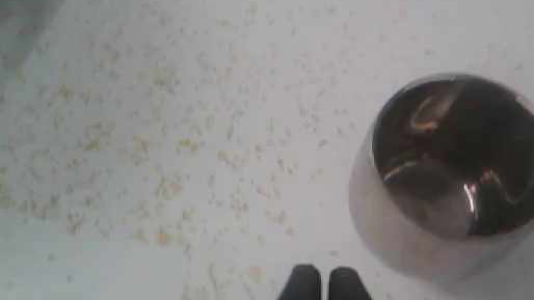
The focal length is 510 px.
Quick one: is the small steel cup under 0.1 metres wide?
yep
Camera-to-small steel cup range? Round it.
0.25 metres
